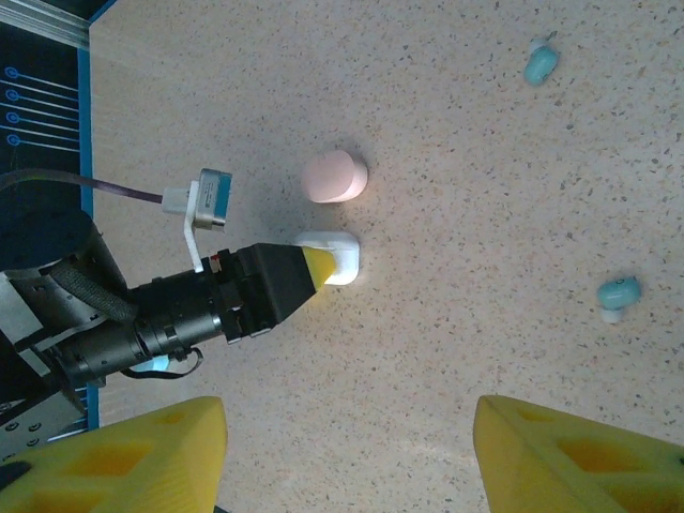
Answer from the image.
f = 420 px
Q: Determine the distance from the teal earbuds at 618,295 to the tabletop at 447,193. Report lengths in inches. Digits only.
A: 5.1
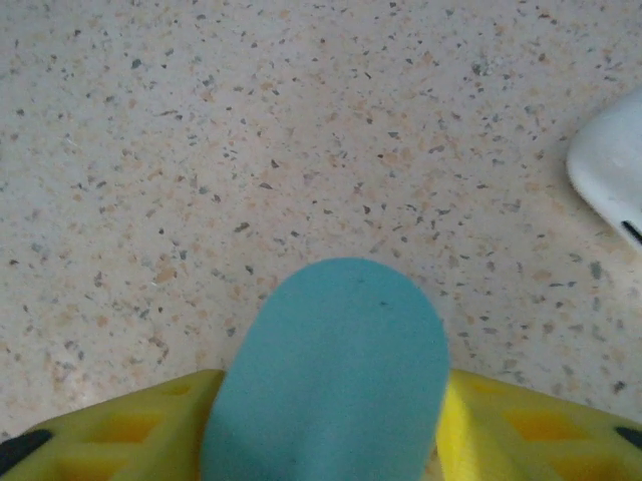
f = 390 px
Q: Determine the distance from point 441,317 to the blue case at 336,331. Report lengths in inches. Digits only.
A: 1.4
